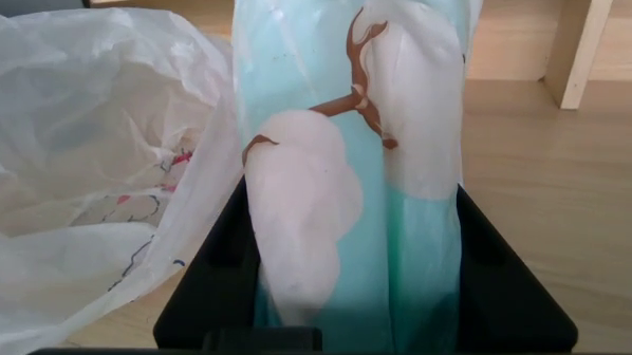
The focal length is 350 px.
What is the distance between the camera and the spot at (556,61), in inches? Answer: Around 16.7 in.
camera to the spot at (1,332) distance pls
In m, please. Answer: About 0.186 m.
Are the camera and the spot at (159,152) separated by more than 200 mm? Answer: yep
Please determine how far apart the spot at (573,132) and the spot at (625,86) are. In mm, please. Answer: Estimated: 153 mm.
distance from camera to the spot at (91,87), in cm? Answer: It's roughly 36.2 cm from the lens.
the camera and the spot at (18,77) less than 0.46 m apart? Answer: yep
